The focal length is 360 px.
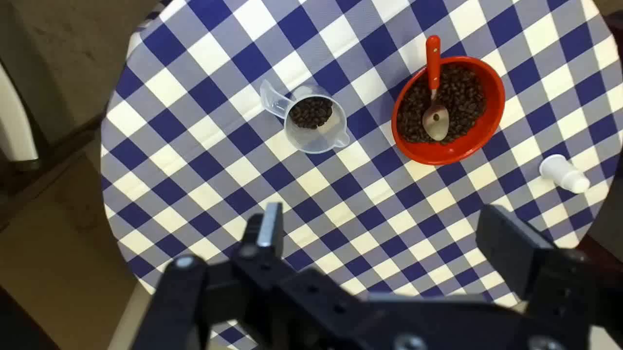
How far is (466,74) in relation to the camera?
19.99 inches

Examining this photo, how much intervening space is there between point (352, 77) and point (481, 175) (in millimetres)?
298

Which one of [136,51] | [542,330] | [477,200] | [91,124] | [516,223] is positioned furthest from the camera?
[91,124]

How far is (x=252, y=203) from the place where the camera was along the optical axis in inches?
24.81

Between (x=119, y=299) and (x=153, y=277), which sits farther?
(x=119, y=299)

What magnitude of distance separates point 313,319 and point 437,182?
1.948 feet

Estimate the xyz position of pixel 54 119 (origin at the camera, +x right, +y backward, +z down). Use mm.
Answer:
(-893, -1247, -195)

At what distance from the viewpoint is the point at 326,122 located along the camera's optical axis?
1.800 ft

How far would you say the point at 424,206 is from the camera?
2.158 ft

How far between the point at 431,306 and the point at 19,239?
1.267m

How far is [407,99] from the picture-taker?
52.0 cm

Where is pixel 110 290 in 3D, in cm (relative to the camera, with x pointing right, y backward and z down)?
(-76.0, -135.4, 43.8)

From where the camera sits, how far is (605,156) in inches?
24.75

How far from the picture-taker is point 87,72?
1.189 meters

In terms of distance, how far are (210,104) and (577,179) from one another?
0.587 m

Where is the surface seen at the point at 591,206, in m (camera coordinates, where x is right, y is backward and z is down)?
(0.537, -0.684, 0.061)

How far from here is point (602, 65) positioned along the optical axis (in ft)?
1.788

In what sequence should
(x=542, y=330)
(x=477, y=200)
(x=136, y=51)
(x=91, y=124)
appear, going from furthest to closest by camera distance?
(x=91, y=124) > (x=477, y=200) > (x=136, y=51) > (x=542, y=330)

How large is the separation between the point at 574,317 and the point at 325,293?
58mm

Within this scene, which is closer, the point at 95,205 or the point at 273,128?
the point at 273,128

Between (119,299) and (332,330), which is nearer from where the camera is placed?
(332,330)

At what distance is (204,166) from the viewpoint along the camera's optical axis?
1.928 feet

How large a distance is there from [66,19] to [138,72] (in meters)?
0.865
